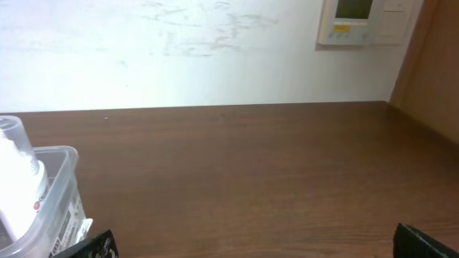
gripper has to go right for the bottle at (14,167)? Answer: No
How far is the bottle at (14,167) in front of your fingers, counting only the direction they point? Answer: 10 centimetres
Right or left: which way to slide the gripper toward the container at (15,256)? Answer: Left
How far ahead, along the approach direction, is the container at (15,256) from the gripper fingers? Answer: 5 centimetres
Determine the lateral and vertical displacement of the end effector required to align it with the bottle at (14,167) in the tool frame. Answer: 18 centimetres to the left / 3 centimetres down
